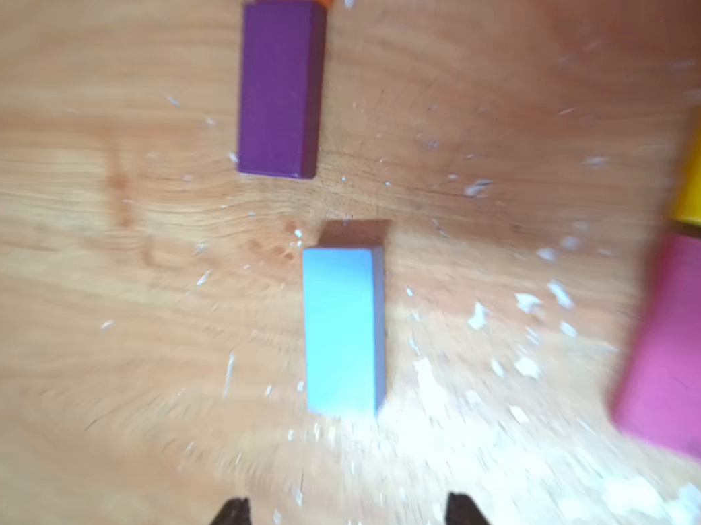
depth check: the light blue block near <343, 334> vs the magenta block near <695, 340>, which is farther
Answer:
That's the light blue block.
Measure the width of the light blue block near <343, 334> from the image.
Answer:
3.0 centimeters or so.
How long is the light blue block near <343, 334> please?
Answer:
Probably 6.0 centimeters.
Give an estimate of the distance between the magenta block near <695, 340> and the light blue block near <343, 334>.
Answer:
Roughly 11.2 centimeters.
